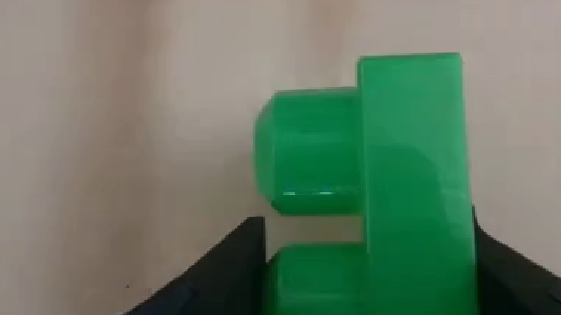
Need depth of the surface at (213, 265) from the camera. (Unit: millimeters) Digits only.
80
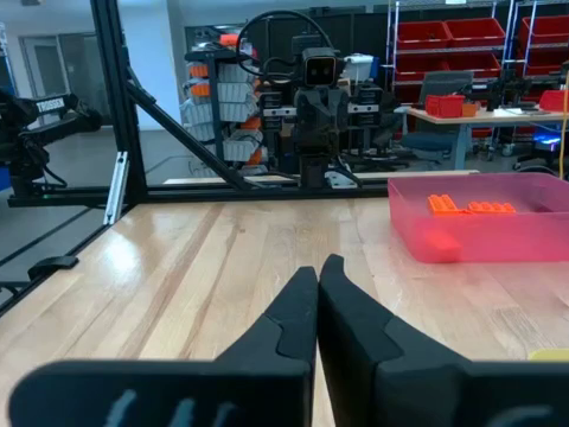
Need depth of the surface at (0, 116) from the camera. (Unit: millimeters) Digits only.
701
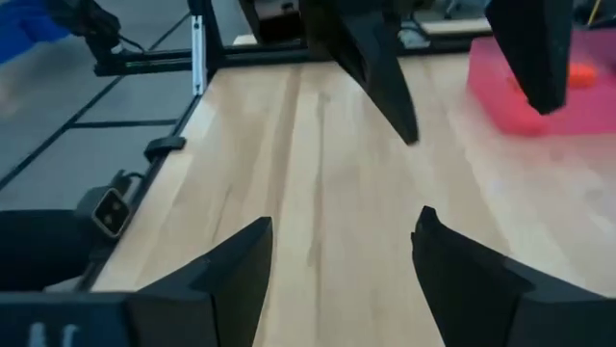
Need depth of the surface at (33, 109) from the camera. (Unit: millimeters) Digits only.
2431
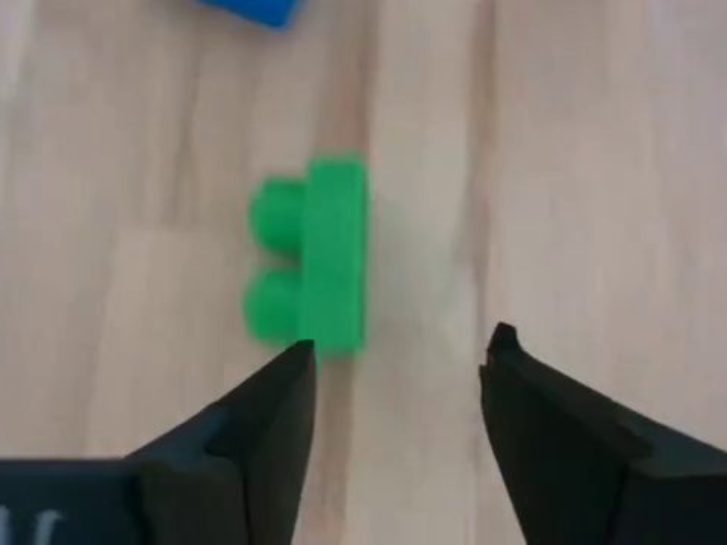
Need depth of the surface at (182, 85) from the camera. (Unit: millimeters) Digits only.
179
